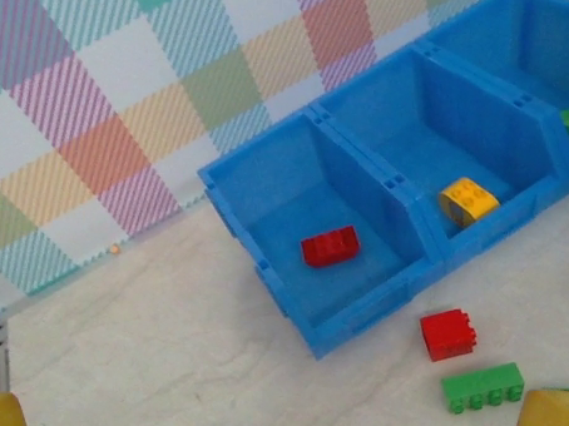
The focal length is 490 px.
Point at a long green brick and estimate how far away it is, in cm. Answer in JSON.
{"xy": [481, 385], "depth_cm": 40.9}
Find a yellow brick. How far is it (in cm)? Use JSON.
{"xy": [468, 199], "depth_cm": 51.1}
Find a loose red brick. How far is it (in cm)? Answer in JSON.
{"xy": [449, 333], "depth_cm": 44.4}
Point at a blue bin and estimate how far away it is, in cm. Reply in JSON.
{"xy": [361, 312], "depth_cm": 46.5}
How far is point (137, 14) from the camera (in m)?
0.54
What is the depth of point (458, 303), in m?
0.49
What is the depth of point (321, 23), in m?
0.63
